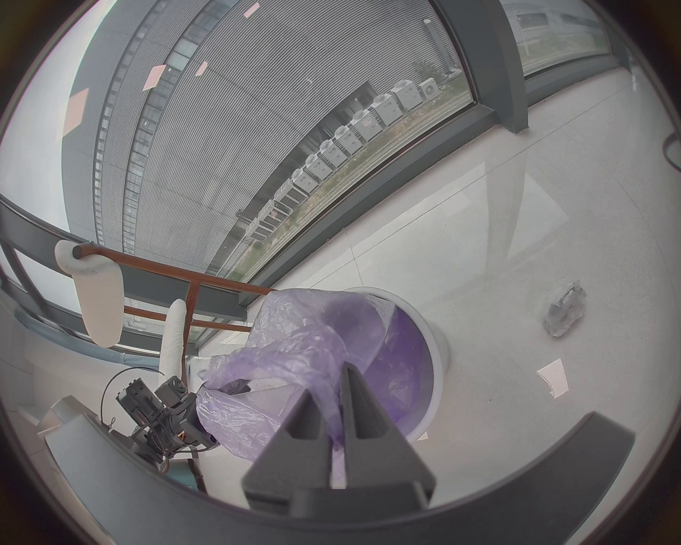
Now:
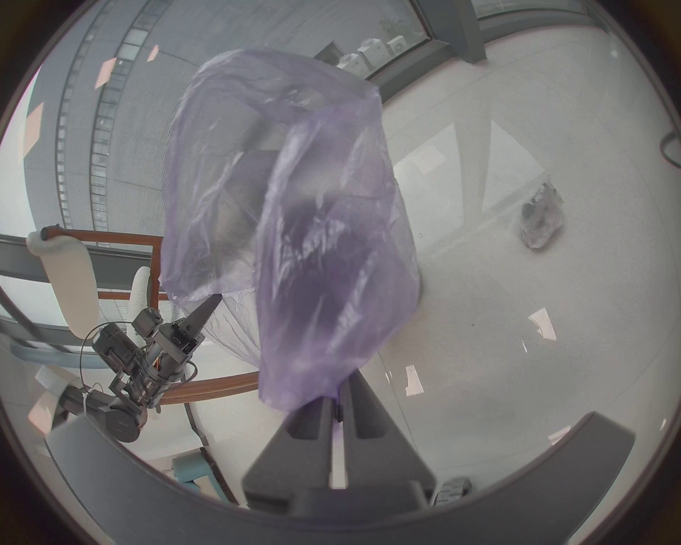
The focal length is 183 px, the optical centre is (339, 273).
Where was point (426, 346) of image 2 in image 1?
[445, 415]
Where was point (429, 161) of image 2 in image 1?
[466, 241]
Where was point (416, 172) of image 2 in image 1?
[452, 250]
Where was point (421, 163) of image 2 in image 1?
[457, 242]
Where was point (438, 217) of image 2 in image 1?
[469, 299]
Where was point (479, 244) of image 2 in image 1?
[503, 328]
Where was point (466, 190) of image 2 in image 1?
[497, 274]
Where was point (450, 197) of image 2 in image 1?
[483, 280]
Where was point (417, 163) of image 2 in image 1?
[454, 241]
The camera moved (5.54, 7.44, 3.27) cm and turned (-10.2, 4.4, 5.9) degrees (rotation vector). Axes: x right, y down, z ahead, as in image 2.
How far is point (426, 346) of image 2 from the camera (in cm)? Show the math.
In image 1: (445, 415)
Lens distortion: too large to triangulate
Depth ≈ 32.1 cm
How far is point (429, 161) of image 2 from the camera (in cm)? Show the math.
In image 1: (466, 241)
Lens distortion: too large to triangulate
Depth ≈ 33.4 cm
